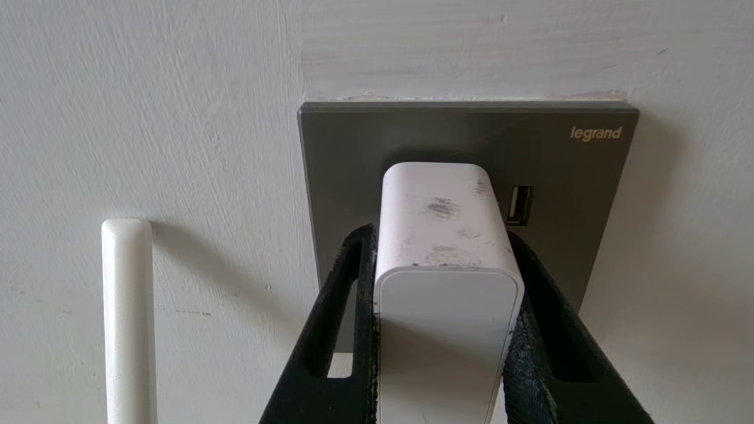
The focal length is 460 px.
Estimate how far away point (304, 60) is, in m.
0.119
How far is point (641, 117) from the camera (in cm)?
12.3
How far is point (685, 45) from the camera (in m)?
0.112
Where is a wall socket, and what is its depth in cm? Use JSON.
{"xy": [465, 141], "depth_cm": 12.2}
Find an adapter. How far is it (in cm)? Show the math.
Location: (447, 311)
Opposite edges: (374, 304), (520, 304)
Size in the image = 520 - 374 = 146 px
True size: about 3.1 cm
Distance from the camera = focal length * true size / size in the image = 460 * 3.1 / 146 = 9.8 cm
